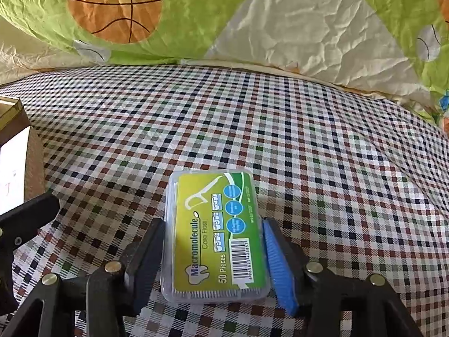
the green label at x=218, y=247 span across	4.2 cm
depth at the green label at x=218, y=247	10.2 cm
